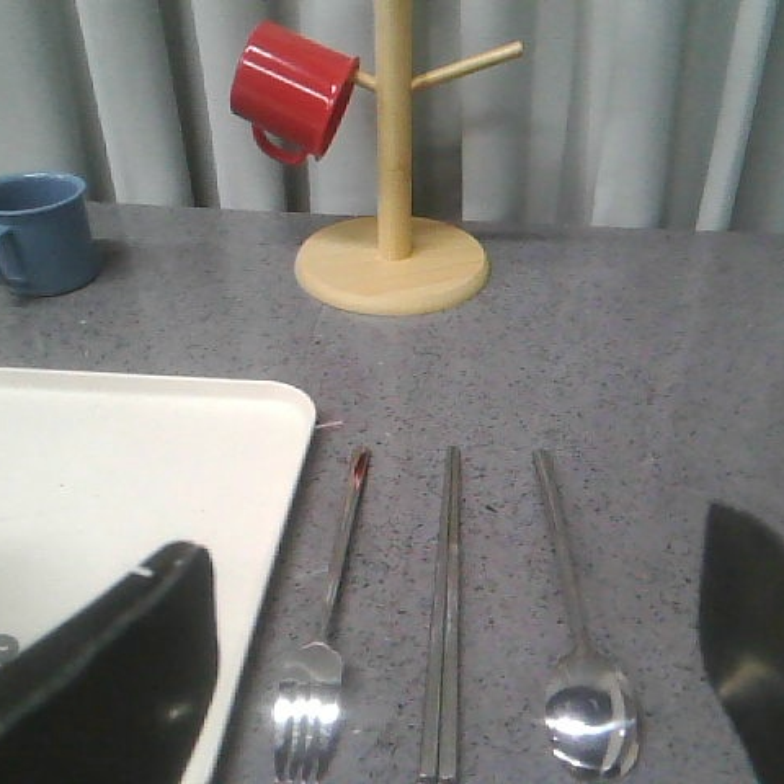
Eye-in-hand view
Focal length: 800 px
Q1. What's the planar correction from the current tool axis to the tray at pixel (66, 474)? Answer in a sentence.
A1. To center the tray at pixel (66, 474) on the tool axis, the gripper moves 7.9 inches left and 4.9 inches down.

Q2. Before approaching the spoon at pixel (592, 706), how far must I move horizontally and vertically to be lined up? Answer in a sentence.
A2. To aim the arm at the spoon at pixel (592, 706), jog it 2.1 inches right and 6.4 inches down.

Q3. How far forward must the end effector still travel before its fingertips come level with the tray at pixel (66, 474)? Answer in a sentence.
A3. Along the gripper's pointing direction, the tray lies ahead of the fingertips by 10.8 inches.

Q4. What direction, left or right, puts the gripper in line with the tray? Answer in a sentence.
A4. The lateral correction needed for the tray is to the left.

